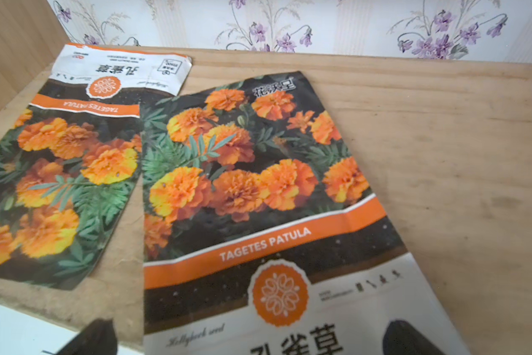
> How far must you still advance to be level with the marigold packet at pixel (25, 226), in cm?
Roughly 5.4 cm.
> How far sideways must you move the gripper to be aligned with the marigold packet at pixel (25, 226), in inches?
Left 4.4 in.
